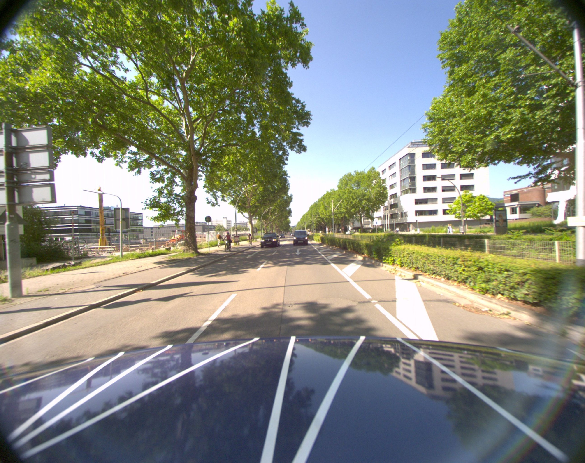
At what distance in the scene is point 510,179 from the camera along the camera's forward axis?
66.9ft

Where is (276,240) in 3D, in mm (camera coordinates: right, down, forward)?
(-1980, 807, 23283)

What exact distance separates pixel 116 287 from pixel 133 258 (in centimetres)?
896

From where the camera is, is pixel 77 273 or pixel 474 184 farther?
pixel 474 184

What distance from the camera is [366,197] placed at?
57449mm

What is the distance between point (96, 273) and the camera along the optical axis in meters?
9.61

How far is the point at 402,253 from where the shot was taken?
7.65 meters

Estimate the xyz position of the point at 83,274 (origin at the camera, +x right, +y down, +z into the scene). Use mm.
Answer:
(-9546, 1850, 9338)

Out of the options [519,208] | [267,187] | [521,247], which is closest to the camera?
[521,247]

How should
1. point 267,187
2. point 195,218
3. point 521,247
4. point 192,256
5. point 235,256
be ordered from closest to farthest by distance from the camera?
point 521,247 < point 192,256 < point 195,218 < point 235,256 < point 267,187

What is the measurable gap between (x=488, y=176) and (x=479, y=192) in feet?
16.9

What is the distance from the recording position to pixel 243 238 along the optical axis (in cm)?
4583

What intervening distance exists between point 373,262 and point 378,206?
176ft

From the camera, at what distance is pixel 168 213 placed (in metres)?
13.5

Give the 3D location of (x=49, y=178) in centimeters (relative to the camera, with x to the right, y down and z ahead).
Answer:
(-658, -150, 554)

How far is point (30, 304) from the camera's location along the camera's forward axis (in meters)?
5.40

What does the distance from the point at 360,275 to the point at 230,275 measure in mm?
5411

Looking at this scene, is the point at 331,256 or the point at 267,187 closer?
the point at 331,256

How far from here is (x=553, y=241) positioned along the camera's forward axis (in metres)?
8.96

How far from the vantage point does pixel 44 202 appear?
5.51m

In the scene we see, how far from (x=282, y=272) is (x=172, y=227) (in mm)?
11459

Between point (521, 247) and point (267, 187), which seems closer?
point (521, 247)

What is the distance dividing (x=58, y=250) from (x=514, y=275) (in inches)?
1124
